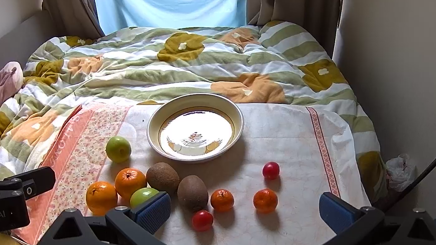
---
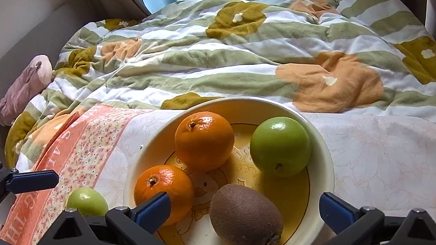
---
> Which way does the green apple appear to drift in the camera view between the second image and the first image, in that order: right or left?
left
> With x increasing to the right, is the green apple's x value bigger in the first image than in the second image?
no
